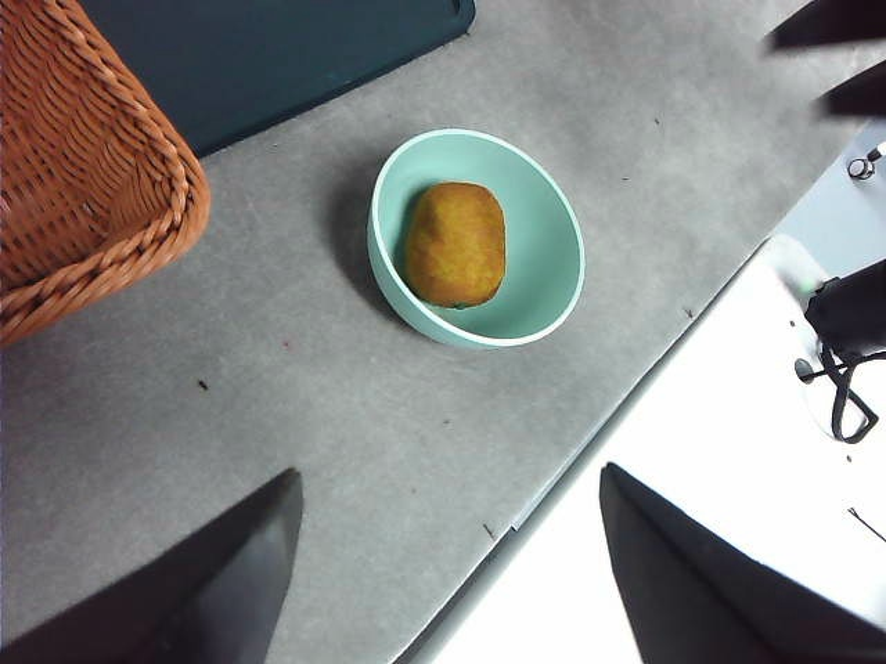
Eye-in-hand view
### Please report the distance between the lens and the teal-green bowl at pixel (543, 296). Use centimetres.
34.3 cm

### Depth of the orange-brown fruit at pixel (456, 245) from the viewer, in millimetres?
322 mm

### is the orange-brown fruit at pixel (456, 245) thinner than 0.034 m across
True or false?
False

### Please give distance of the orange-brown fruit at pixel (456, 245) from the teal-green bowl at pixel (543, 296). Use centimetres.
5.8 cm

